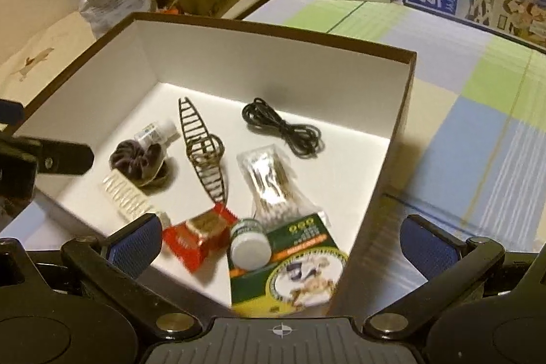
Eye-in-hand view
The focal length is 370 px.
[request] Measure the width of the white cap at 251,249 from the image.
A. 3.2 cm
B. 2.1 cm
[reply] A
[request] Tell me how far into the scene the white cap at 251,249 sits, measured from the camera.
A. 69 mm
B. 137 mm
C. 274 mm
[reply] C
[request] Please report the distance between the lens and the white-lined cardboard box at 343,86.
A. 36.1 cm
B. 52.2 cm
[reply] A
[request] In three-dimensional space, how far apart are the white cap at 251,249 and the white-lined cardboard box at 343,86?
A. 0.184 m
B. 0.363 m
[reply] A
